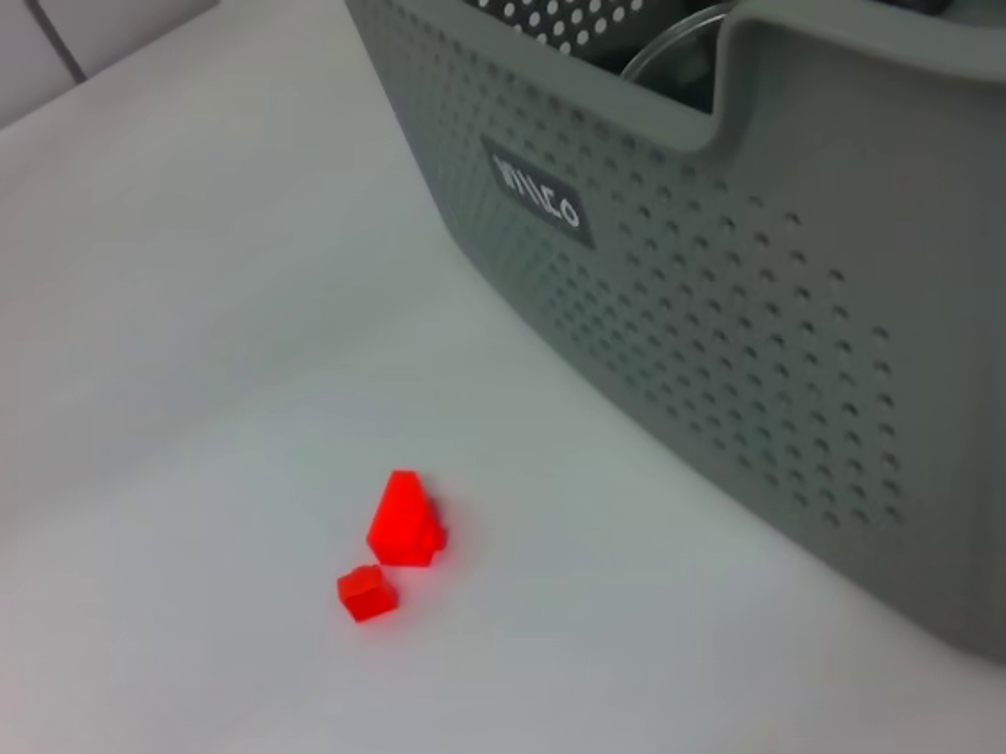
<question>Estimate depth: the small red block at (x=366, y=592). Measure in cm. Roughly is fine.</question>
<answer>around 35cm</answer>
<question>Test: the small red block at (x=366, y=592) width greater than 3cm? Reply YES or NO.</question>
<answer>NO</answer>
